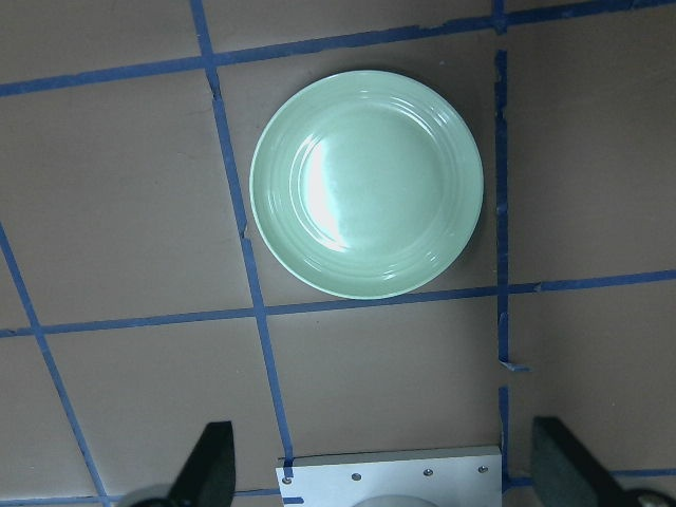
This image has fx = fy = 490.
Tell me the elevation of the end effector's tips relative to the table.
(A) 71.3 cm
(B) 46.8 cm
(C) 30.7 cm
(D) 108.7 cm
C
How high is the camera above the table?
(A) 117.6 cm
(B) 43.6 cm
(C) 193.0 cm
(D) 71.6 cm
B
